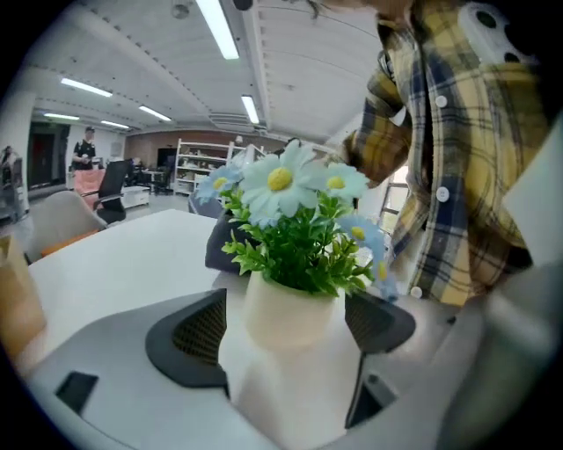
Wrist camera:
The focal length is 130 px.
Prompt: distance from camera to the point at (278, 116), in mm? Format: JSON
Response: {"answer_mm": 3131}

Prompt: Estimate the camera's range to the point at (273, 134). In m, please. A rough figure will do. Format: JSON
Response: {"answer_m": 3.89}

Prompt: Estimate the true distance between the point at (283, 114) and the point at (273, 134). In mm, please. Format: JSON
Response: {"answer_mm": 962}

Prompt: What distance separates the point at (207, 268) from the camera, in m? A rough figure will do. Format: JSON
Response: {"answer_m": 0.21}

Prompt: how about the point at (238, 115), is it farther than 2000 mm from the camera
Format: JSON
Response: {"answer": true}

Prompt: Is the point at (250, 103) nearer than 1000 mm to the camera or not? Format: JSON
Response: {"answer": false}

